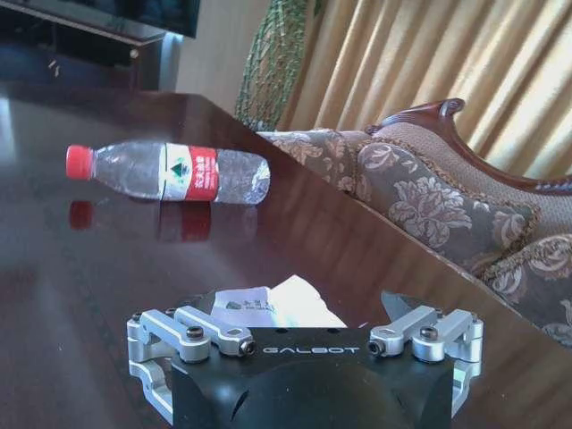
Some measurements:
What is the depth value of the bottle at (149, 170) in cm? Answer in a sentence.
The depth is 35.4 cm.
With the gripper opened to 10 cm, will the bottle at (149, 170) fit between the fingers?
yes
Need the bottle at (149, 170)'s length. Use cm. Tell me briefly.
Around 20.9 cm long.
